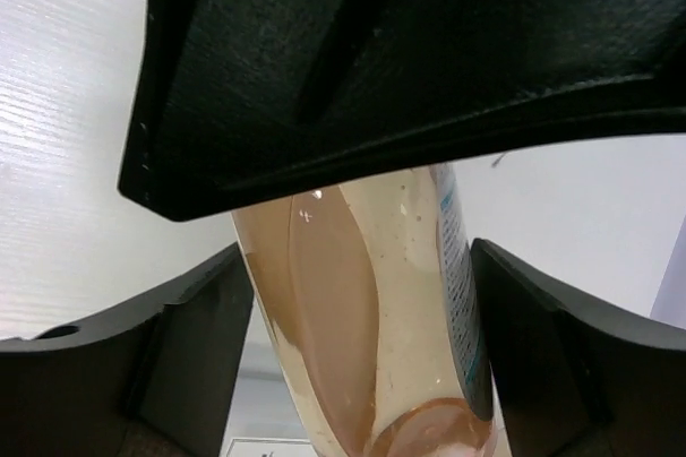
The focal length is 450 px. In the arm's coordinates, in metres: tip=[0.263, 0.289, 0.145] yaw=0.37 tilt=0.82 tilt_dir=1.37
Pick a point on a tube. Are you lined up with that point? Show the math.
Tube: pixel (362, 310)
Where the gripper would land if lowered vertically: (361, 248)
Offset right in the picture ≈ -0.023 m
Offset up in the picture ≈ 0.002 m
Picture right, in the arm's axes = (cos(yaw), sin(yaw)) = (cos(0.37), sin(0.37)) = (0.932, 0.362)
Picture up, in the arm's axes = (-sin(yaw), cos(yaw)) = (-0.362, 0.932)
Move = offset right * picture right + offset up * picture up = -0.023 * (0.932, 0.362) + 0.002 * (-0.362, 0.932) = (-0.022, -0.006) m
New position = tip + move = (0.263, 0.289) + (-0.022, -0.006) = (0.241, 0.283) m
Length of the move = sqrt((-0.022)^2 + (-0.006)^2) = 0.023 m
Lined up (within 0.02 m)? 0.023 >= 0.02, so no
